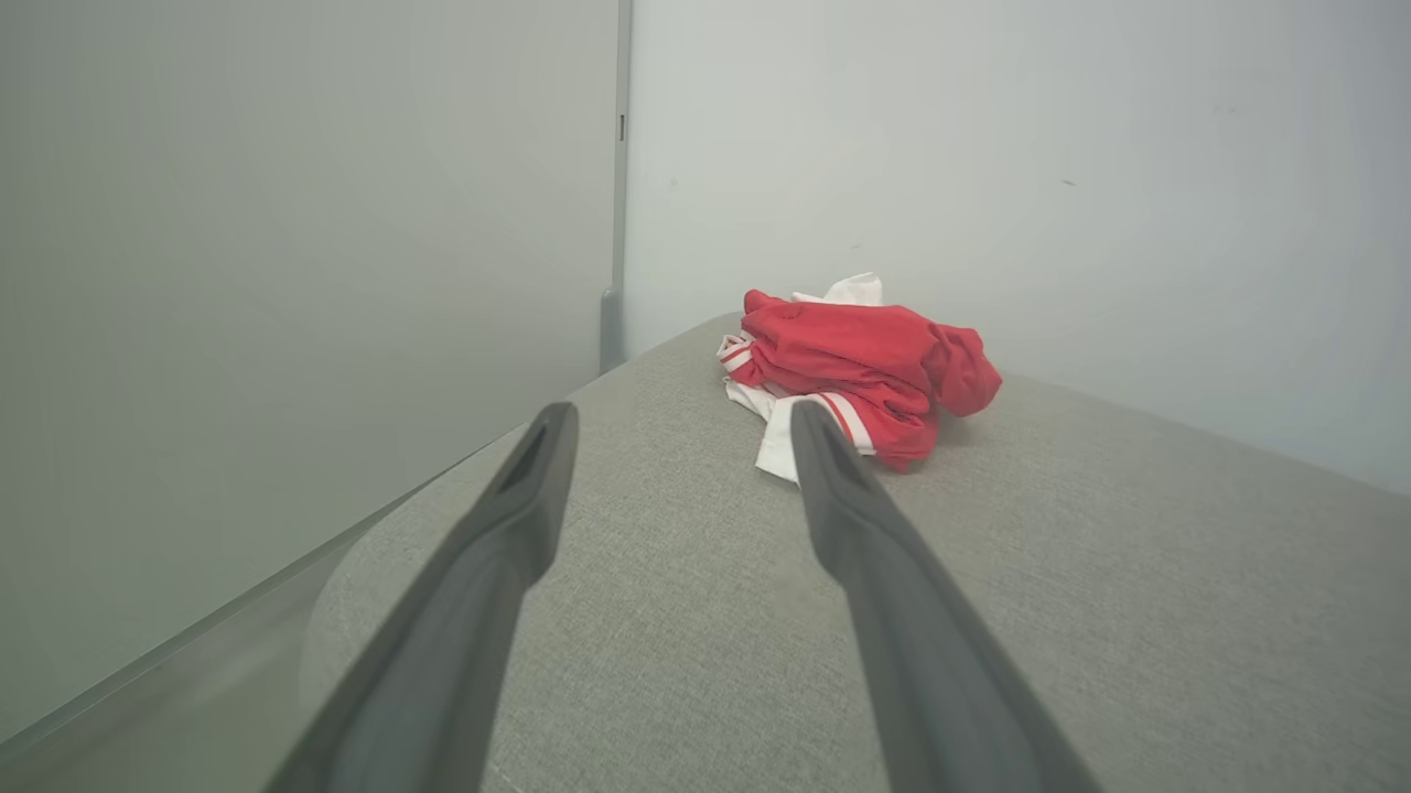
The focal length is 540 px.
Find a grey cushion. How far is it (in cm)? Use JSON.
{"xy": [1177, 565], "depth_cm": 27.8}
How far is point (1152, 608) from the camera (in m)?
0.26
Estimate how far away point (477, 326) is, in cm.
71.1
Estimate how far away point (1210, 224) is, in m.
0.52
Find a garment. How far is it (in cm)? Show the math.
Position in the image: (860, 356)
Edges: (727, 395), (983, 356)
Apparent size = sqrt((983 - 727)^2 + (395 - 356)^2) = 259 px
Real size ≈ 17.6 cm
Distance = focal length * real size / apparent size = 540 * 17.6 / 259 = 36.7 cm
